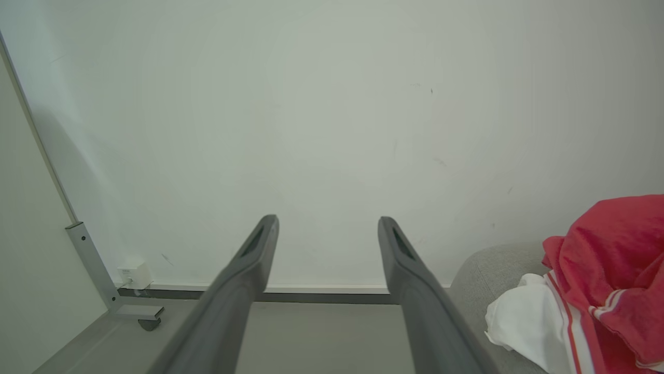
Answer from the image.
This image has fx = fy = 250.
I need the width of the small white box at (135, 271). 9.4 cm
